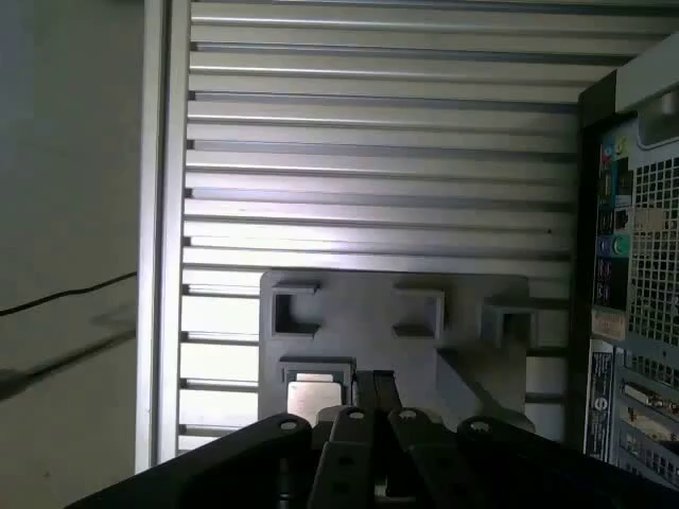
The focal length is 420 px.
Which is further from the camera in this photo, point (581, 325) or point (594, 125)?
point (581, 325)

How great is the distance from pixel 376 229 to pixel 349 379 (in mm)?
121

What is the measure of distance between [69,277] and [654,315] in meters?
1.343

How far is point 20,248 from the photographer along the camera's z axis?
118.8cm

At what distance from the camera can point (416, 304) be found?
0.338 meters

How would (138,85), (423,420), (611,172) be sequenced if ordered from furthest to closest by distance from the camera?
1. (138,85)
2. (611,172)
3. (423,420)

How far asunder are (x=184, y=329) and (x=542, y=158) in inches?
12.85

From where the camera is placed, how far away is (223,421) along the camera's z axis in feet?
1.154

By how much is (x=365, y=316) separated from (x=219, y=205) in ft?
0.494

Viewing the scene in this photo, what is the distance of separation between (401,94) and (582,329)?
9.26 inches

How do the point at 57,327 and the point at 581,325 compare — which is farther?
the point at 57,327

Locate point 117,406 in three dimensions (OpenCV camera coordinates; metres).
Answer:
(-0.642, 0.423, 1.194)

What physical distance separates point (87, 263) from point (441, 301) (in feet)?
3.906

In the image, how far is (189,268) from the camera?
34.7 centimetres

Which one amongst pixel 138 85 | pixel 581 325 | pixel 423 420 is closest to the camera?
pixel 423 420

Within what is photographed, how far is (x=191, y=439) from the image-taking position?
353mm

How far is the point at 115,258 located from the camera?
1.185 meters

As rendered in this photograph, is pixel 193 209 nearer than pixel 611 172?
No

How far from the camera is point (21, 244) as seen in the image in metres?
1.187

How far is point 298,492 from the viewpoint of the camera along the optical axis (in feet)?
0.352

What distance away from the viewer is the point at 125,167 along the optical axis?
3.870ft

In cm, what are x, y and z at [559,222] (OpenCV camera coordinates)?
(17.8, -3.1, 33.9)

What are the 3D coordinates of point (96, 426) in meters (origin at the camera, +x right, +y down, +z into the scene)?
(-0.706, 0.483, 1.198)
